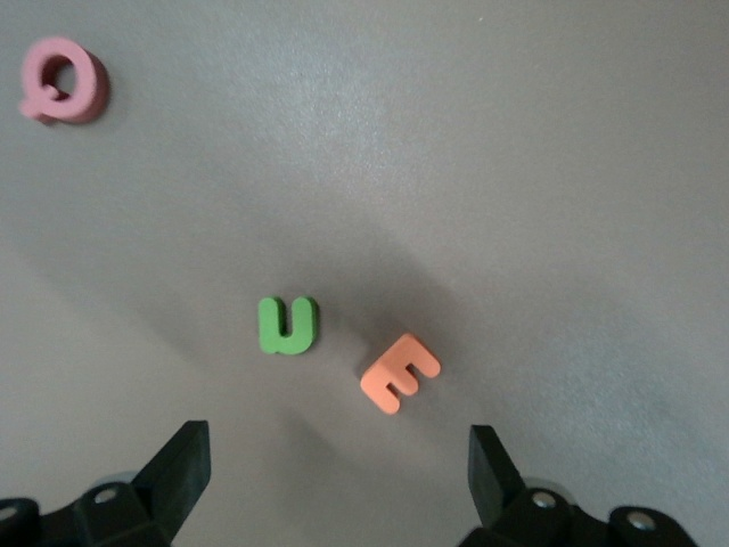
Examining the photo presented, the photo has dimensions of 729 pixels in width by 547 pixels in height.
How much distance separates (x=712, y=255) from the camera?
0.17 m

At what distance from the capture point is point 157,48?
7.33 inches

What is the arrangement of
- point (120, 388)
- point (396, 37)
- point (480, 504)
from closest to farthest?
1. point (480, 504)
2. point (396, 37)
3. point (120, 388)

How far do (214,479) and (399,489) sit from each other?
3.44 inches

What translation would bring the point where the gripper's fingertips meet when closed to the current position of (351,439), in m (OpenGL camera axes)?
(0.003, -0.010, -0.034)

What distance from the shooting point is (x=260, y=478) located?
0.675 ft

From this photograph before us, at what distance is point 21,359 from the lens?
21.1cm

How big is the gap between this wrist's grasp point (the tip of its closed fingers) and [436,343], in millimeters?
58

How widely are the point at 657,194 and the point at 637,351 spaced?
0.06 m

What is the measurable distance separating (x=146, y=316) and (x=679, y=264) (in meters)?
0.23

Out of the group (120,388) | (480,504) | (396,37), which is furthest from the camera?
(120,388)

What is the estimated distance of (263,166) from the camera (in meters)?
0.19

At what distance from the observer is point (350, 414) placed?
0.647ft

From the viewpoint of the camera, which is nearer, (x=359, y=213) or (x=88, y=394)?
(x=359, y=213)

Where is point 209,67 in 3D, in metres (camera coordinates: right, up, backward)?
(-0.067, 0.089, -0.185)

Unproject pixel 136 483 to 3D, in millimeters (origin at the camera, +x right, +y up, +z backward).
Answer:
(-61, -54, -114)

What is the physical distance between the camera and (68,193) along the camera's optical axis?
0.651ft

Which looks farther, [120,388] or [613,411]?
[120,388]

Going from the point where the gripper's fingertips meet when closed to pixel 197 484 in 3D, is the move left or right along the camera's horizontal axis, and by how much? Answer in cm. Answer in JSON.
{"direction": "left", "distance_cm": 4.4}

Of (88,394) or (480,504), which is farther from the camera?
(88,394)

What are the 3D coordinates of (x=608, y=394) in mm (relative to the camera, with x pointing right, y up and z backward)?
(101, -49, -185)

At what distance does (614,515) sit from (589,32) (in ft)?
0.55

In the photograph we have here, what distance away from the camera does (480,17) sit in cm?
17.2

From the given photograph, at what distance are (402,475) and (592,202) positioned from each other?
0.14m

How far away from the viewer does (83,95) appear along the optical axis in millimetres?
184

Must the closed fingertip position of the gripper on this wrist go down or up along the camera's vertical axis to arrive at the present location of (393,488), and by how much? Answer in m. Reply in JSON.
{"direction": "down", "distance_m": 0.033}

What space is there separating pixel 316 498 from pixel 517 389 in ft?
0.34
